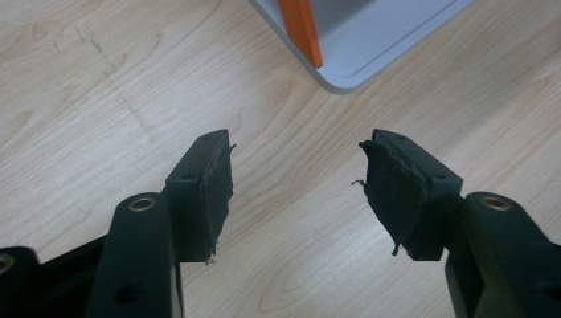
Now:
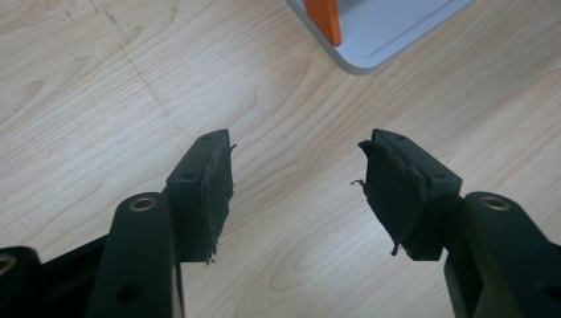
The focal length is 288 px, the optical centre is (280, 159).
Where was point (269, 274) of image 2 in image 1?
[257, 296]
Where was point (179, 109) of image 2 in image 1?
[165, 134]
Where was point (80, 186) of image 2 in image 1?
[69, 214]
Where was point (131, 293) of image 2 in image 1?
on the gripper
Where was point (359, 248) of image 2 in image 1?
[345, 267]
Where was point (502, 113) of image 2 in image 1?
[484, 127]
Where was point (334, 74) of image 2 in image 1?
[317, 95]
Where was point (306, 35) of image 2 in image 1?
[289, 56]
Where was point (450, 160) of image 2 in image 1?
hidden
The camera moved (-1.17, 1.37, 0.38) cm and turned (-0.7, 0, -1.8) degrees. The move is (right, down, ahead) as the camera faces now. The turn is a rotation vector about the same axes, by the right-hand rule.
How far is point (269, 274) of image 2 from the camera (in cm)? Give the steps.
Same point in image 1: (257, 296)
Lens distortion: small
Without the rotation = (257, 296) rotated by (0.7, 0, 1.8) degrees = (253, 291)
Parallax in y = 291 − 274 = 17 px
Pixels from centre = 291 − 159 = 132 px
Depth = (focal length × move down − pixels from centre × move ahead) ÷ parallax = (288 × 1.37 − 132 × 0.38) ÷ 17 = (394.56 − 50.16) ÷ 17 = 344.4 ÷ 17 = 20.3 cm
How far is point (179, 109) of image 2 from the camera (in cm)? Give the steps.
Same point in image 1: (165, 134)
Lens distortion: small
Without the rotation = (165, 134) rotated by (0.7, 0, 1.8) degrees = (166, 127)
Parallax in y = 127 − 109 = 18 px
Pixels from centre = 127 − 159 = -32 px
Depth = (focal length × move down − pixels from centre × move ahead) ÷ parallax = (288 × 1.37 − (-32) × 0.38) ÷ 18 = (394.56 − (-12.16)) ÷ 18 = 406.72 ÷ 18 = 22.6 cm
